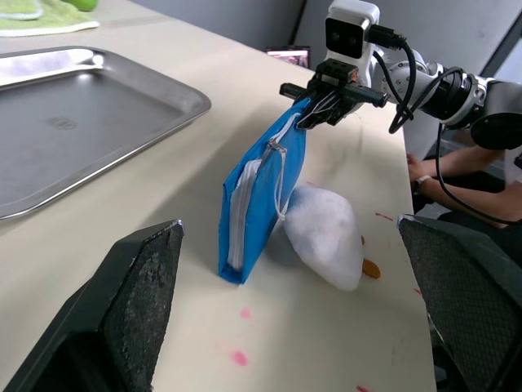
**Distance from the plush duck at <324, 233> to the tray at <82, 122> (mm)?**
274 millimeters

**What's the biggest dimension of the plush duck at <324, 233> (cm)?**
8.6 centimeters

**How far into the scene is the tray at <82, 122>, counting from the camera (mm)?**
332 millimeters

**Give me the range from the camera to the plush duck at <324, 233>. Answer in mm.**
227 millimeters

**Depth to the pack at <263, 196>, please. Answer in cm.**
21.1 centimeters

